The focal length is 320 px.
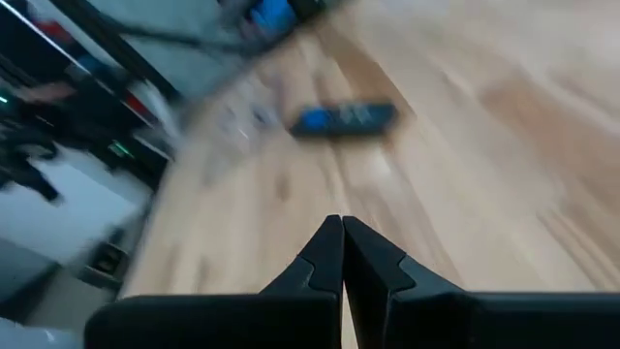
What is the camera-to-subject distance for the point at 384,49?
397mm

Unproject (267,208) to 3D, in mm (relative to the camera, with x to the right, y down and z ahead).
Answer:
(-50, 35, 325)

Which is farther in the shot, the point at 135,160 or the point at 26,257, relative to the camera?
the point at 26,257

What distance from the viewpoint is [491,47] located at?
286 millimetres

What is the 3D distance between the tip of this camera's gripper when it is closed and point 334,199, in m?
0.169

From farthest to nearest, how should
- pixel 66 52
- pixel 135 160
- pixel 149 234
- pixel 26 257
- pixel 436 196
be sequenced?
pixel 26 257 > pixel 66 52 > pixel 135 160 > pixel 149 234 > pixel 436 196

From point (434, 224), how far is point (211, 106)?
1.917 ft

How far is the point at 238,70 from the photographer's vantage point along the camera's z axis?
70.4 cm

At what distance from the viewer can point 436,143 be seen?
0.825ft

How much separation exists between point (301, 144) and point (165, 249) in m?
0.218

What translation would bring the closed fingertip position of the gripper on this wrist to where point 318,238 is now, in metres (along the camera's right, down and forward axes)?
(-0.010, -0.001, -0.024)

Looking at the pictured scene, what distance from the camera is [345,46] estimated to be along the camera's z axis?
470mm

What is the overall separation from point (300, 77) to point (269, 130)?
114 millimetres

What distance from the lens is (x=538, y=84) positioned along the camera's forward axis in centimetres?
23.1

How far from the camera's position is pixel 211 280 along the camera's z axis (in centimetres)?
30.5

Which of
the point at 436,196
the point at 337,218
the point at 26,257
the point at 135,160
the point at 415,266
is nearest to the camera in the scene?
the point at 415,266

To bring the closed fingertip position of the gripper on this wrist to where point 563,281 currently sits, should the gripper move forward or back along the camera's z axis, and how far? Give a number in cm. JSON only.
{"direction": "forward", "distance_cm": 4.3}

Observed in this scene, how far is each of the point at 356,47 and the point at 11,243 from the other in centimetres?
392.1

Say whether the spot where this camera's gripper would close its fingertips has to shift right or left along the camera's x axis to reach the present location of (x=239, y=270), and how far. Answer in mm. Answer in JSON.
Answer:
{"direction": "left", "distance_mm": 82}

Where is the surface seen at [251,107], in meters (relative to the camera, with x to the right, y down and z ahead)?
(-0.111, -0.115, 0.535)

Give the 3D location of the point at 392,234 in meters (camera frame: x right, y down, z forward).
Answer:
(0.054, 0.042, 0.223)

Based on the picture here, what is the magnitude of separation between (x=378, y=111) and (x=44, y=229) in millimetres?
3733

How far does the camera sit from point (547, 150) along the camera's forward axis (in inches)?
7.72

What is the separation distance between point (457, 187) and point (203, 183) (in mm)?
349

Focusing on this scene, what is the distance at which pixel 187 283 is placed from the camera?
1.058 feet

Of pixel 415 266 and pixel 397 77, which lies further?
pixel 397 77

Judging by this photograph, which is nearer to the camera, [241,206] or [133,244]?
[241,206]
